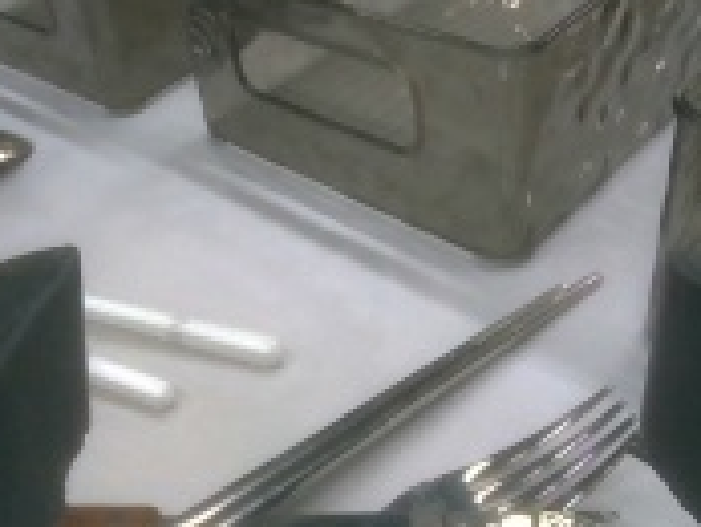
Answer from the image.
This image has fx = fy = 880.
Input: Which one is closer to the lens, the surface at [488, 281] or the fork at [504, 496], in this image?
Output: The fork at [504, 496].
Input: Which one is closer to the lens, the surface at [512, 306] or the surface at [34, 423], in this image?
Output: The surface at [34, 423].
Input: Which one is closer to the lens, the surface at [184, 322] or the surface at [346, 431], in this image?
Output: The surface at [346, 431].
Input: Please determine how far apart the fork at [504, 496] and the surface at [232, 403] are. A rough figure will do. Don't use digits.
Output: Eight centimetres.
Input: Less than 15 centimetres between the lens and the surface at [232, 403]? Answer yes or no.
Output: No.
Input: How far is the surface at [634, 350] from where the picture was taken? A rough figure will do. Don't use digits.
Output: Twenty-five centimetres.
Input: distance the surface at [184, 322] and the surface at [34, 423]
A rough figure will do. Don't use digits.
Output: Nineteen centimetres.
